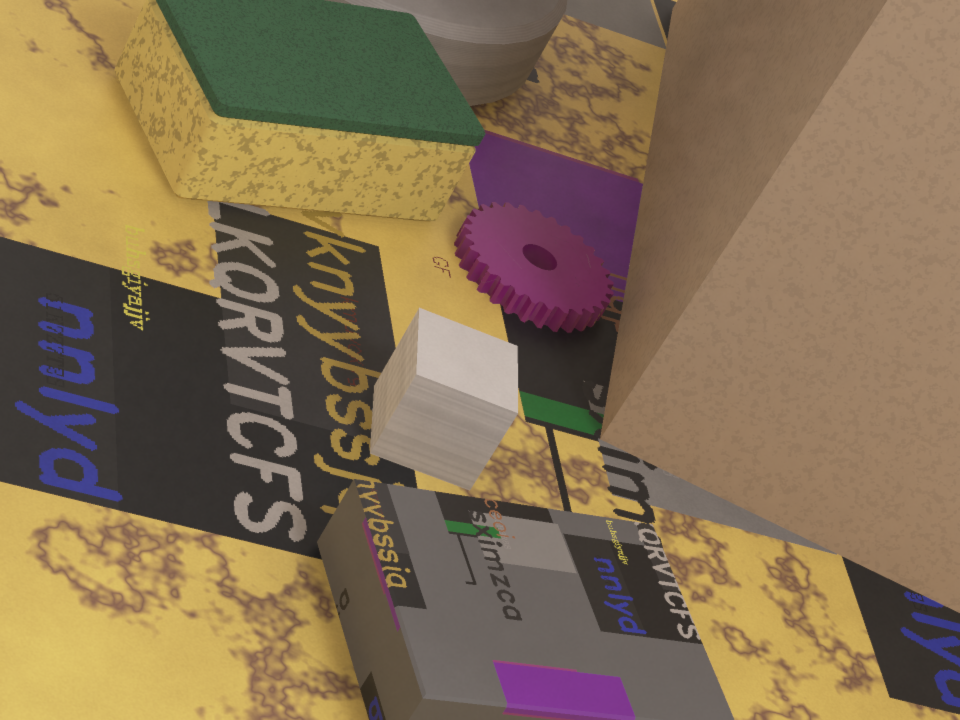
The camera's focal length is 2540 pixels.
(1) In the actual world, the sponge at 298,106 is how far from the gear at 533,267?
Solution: 9.9 centimeters
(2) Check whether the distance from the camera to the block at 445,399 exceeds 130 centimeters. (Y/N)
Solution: N
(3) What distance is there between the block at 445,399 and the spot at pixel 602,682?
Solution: 10.0 centimeters
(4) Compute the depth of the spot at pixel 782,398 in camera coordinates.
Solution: 75.0 centimeters
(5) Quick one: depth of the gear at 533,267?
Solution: 80.7 centimeters
